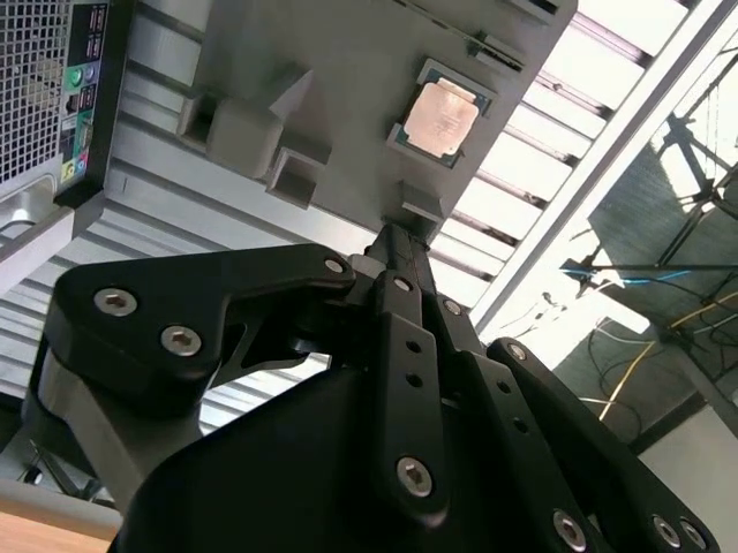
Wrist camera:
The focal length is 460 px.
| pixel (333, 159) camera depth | 13.9 in |
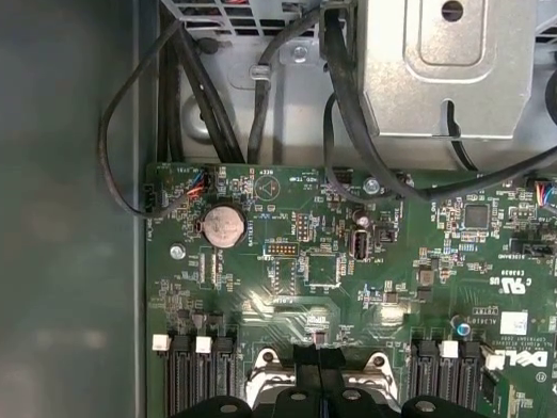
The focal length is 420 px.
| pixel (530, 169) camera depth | 7.5 in |
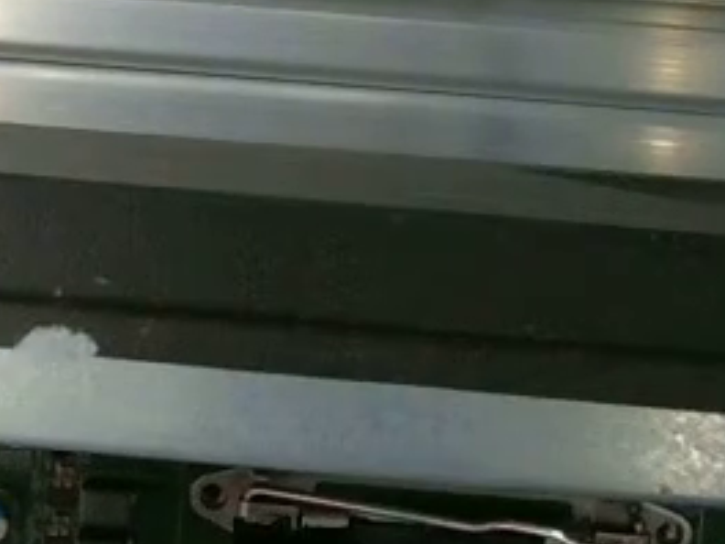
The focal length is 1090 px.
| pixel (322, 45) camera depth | 9.9 in |
